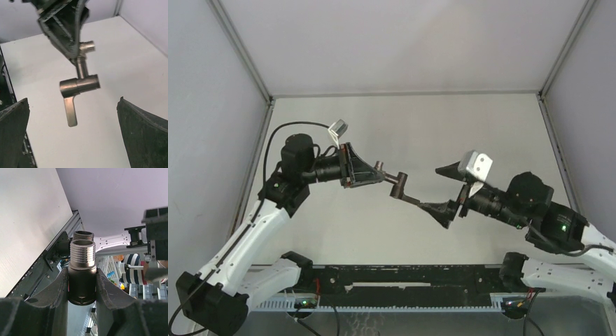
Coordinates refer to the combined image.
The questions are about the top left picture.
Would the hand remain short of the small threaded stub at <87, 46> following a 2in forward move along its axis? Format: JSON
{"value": true}
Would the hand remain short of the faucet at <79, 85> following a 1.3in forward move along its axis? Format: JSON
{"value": true}
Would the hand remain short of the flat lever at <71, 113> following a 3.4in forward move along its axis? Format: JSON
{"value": false}
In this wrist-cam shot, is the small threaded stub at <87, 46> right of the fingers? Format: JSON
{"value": true}
